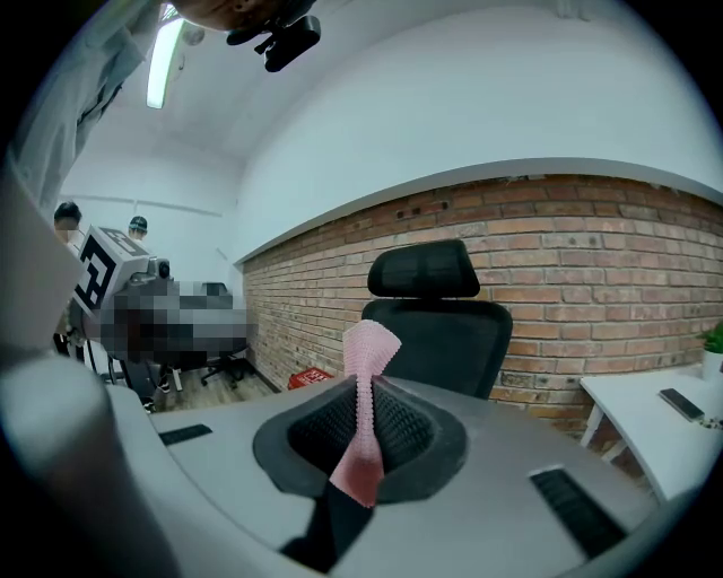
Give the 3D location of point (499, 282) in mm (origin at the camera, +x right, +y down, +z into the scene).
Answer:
(511, -19, 551)

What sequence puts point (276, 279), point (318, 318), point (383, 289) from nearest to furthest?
1. point (383, 289)
2. point (318, 318)
3. point (276, 279)

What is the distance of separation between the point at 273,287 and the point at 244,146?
9.218 feet

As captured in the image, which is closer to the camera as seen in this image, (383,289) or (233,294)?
(383,289)

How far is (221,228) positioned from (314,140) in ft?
7.530

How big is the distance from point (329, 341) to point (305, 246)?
2.460 feet

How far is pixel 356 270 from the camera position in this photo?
973 mm

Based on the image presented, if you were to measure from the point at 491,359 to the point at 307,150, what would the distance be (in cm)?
167.8

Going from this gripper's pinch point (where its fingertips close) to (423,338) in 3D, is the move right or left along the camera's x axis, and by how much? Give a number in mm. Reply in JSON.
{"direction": "right", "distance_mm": 219}

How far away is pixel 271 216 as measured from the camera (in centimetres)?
138.1

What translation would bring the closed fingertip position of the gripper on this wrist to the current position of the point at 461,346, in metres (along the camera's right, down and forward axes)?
(0.325, 0.139, 0.400)

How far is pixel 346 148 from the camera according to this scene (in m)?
0.837

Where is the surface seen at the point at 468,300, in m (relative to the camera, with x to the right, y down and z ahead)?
(0.364, 0.046, 0.551)

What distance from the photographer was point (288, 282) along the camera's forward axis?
144.6 cm

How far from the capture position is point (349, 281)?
1005 mm

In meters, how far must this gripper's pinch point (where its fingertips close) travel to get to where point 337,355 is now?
1.032

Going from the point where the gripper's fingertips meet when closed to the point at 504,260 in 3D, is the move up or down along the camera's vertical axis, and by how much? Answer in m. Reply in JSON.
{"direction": "up", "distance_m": 0.158}

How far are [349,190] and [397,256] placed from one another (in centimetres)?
48.4

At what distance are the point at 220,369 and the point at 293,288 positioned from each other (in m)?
1.849

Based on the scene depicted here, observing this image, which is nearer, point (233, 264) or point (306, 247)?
point (306, 247)

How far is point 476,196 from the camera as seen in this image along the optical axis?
596 mm

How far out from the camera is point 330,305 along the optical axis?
43.39 inches

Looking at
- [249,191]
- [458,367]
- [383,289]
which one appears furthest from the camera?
[249,191]

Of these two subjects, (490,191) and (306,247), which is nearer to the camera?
(490,191)

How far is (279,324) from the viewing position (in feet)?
5.087

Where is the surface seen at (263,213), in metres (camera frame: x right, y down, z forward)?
(-1.025, -0.751, 1.509)

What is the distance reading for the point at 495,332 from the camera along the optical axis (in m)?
0.449
